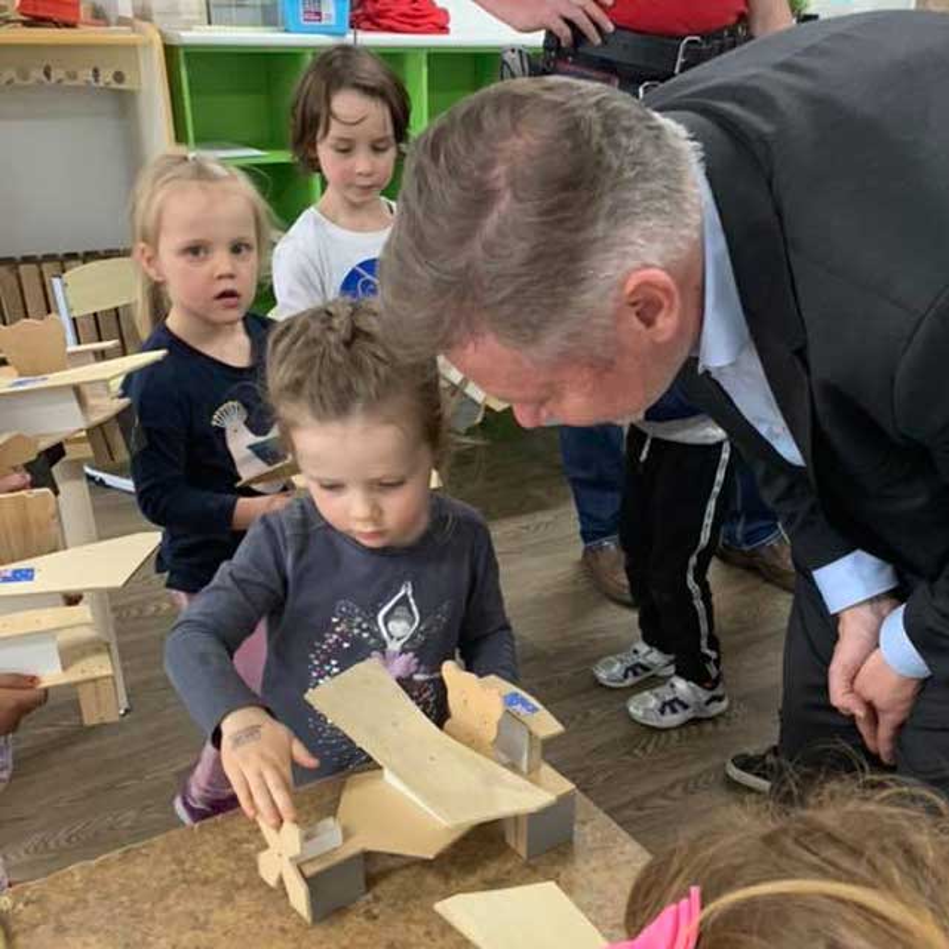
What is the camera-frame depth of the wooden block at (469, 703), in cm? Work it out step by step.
Edges: (447, 662), (489, 754)
Physical size across the line of sight ≈ 9.4 cm
Size in the image = √((489 - 447)² + (754 - 662)²) = 101 px
Focal length ≈ 1070 px
Distance = focal length · physical size / size in the image = 1070 · 9.4 / 101 = 99.6 cm
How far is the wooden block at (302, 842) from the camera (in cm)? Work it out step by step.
Edges: (266, 848), (343, 834)
Physical size across the line of sight ≈ 6.6 cm
Size in the image = √((343 - 266)² + (848 - 834)²) = 78 px
Distance = focal length · physical size / size in the image = 1070 · 6.6 / 78 = 90.5 cm
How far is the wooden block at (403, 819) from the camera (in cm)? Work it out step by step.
Edges: (346, 782), (447, 849)
Physical size across the line of sight ≈ 10.9 cm
Size in the image = √((447 - 346)² + (849 - 782)²) = 121 px
Distance = focal length · physical size / size in the image = 1070 · 10.9 / 121 = 96.4 cm
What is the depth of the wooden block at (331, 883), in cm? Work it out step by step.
Edges: (363, 853), (312, 921)
Physical size across the line of sight ≈ 7.2 cm
Size in the image = √((363 - 312)² + (921 - 853)²) = 85 px
Distance = focal length · physical size / size in the image = 1070 · 7.2 / 85 = 90.6 cm
